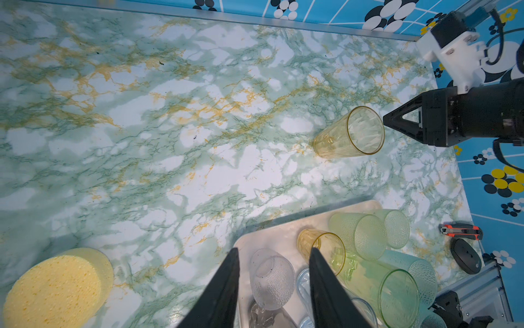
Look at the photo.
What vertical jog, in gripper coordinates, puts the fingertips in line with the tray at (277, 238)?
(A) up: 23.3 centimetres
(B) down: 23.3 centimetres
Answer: B
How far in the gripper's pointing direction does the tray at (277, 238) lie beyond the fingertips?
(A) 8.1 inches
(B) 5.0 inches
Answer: A
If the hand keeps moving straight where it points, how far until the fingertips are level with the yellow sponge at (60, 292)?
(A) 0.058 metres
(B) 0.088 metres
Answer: B
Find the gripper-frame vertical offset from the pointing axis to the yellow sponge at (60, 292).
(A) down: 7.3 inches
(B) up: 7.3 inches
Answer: A
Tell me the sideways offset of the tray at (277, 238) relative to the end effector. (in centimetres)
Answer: right: 1.2 centimetres
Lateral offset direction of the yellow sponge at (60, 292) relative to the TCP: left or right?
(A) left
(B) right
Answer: A
